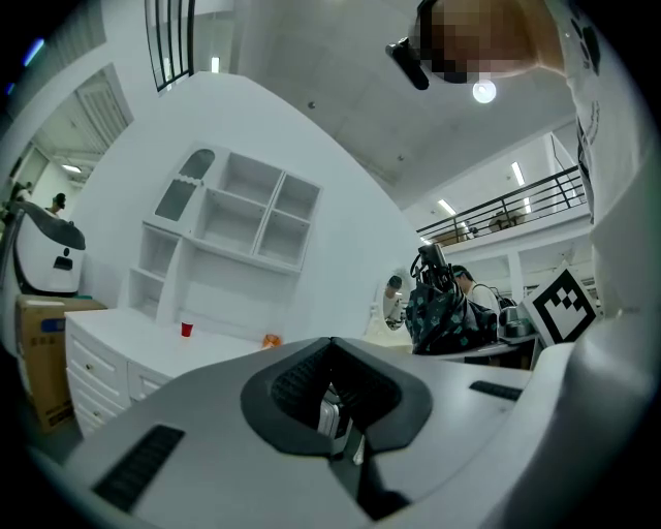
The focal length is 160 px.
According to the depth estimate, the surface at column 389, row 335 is 55.1 inches from the camera.
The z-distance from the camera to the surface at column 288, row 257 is 46.2 inches.
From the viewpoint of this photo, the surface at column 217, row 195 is 33.3 inches away.
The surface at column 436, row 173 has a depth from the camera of 147.2 inches.
